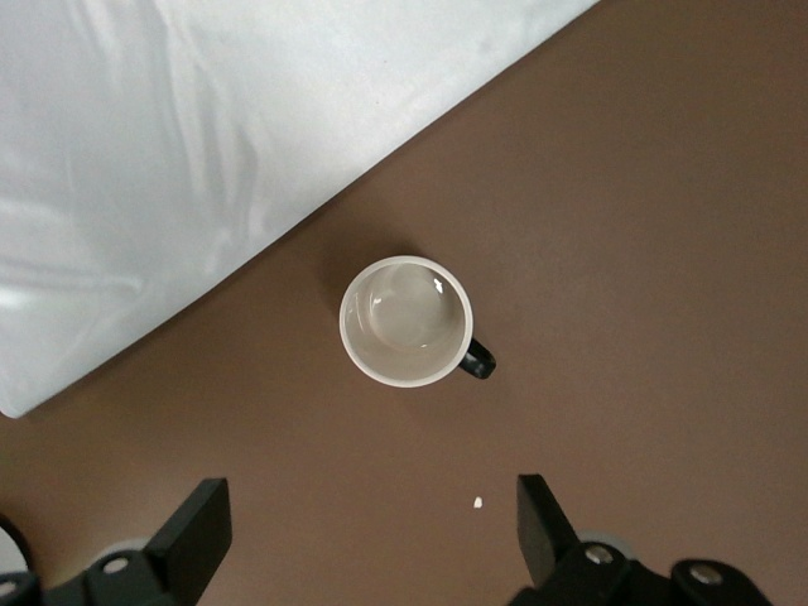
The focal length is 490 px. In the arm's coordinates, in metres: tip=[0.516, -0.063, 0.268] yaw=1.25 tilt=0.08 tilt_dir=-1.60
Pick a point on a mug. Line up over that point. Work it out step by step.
Mug: pixel (405, 309)
Going straight down, the gripper lands at: (416, 329)
Offset right in the image ≈ -0.010 m
Offset up in the image ≈ 0.018 m
Image right, in the arm's axes = (cos(yaw), sin(yaw)) = (cos(1.25), sin(1.25)) = (0.315, 0.949)
Image up, in the arm's axes = (-sin(yaw), cos(yaw)) = (-0.949, 0.315)
Move = offset right * image right + offset up * image up = -0.010 * (0.315, 0.949) + 0.018 * (-0.949, 0.315) = (-0.020, -0.004) m
New position = tip + move = (0.516, -0.063) + (-0.020, -0.004) = (0.496, -0.067) m
Distance to move = sqrt((-0.020)^2 + (-0.004)^2) = 0.02040 m
Lined up before the move (within 0.02 m)? 0.02040 >= 0.02, so no
